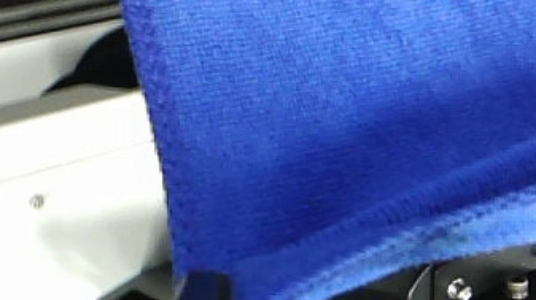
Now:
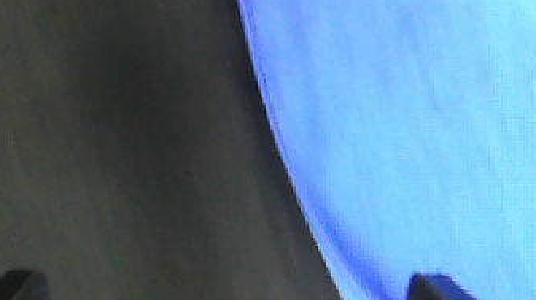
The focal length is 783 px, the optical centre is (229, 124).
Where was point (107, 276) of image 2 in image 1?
out of view
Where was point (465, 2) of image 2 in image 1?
out of view
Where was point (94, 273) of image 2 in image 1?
out of view
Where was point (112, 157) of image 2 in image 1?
out of view
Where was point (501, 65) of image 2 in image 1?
out of view
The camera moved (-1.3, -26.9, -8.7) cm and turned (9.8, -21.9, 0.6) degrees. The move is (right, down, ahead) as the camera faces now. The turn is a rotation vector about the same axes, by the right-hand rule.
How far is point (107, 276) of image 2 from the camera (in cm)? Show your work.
Same point in image 1: out of view, so can't triangulate
Depth by eye ~ 29.5 cm
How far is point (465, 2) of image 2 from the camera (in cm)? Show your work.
Same point in image 1: out of view, so can't triangulate
Depth by eye ~ 29.0 cm
